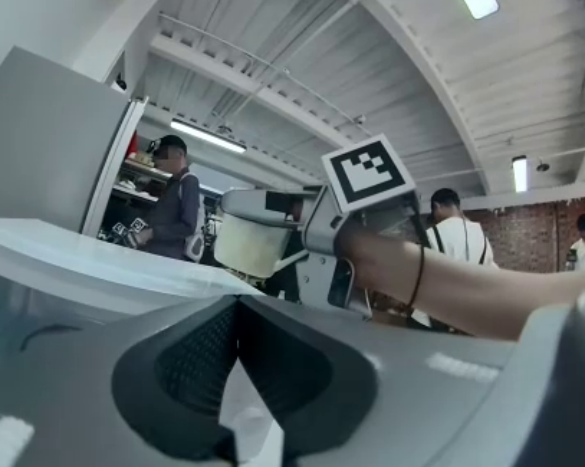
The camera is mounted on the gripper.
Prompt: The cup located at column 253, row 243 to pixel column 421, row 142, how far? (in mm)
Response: 3491 mm

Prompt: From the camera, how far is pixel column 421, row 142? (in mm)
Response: 2849 mm

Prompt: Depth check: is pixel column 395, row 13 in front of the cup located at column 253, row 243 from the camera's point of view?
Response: no

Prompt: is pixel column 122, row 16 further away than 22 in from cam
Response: yes

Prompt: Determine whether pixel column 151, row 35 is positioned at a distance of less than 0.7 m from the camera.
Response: no

